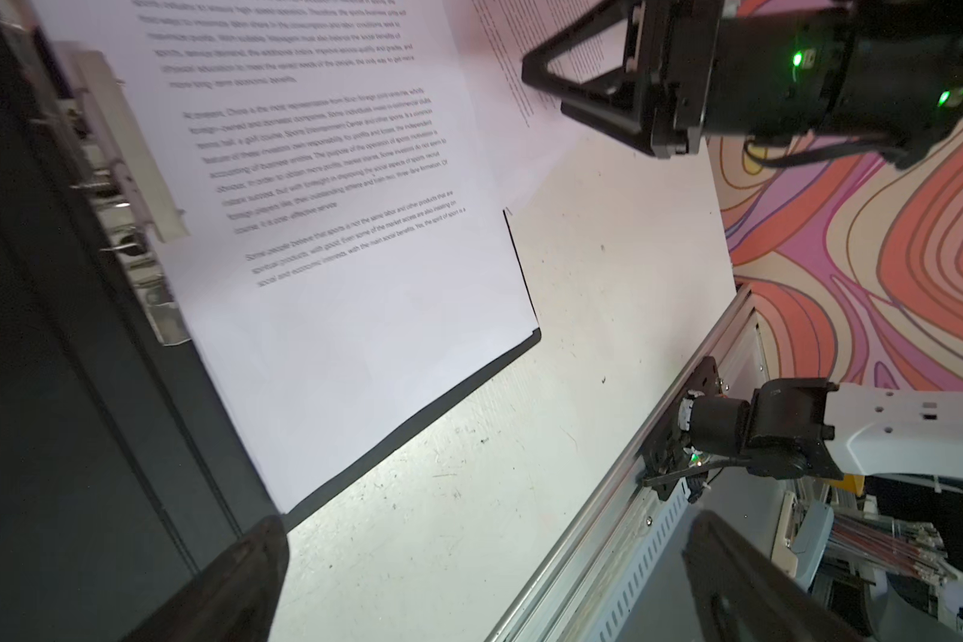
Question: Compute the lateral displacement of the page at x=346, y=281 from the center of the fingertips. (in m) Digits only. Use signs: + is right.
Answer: -0.077

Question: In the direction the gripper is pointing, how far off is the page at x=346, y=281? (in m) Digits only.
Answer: 0.155

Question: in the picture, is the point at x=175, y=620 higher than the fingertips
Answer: no

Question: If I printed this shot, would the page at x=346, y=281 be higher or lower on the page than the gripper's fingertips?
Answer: higher

